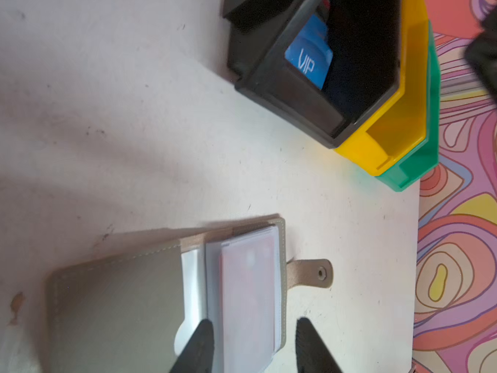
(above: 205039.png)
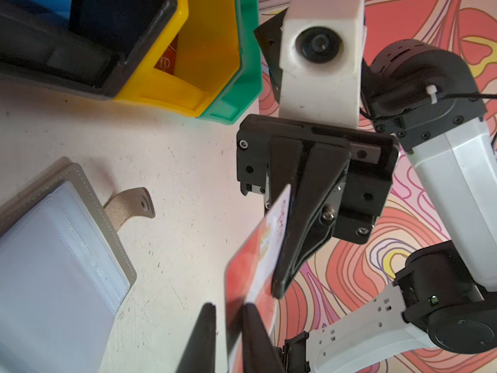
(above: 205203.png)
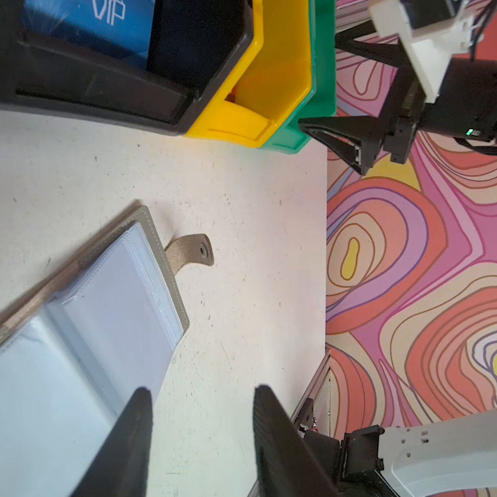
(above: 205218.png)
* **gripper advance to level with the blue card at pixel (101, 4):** 121 mm
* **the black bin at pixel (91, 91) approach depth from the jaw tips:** 78 mm
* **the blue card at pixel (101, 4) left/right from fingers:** Left 47 mm
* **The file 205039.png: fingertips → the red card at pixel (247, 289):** 74 mm
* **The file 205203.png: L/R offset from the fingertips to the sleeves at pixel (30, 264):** Left 97 mm
